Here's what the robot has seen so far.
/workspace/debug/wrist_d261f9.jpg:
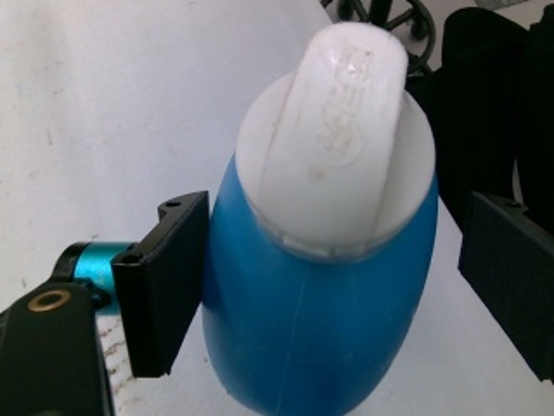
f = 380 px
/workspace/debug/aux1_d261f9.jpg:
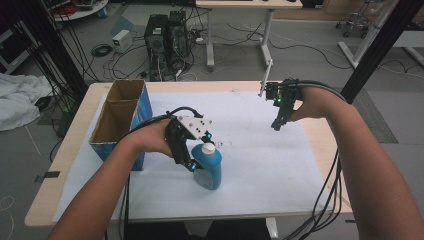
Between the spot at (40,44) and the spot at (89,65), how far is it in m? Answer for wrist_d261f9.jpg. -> 0.049 m
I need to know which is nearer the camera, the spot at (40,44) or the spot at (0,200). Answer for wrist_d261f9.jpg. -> the spot at (0,200)
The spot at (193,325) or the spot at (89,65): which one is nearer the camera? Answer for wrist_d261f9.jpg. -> the spot at (193,325)
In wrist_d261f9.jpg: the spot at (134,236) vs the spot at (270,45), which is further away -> the spot at (270,45)
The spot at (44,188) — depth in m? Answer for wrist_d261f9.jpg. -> 0.276 m
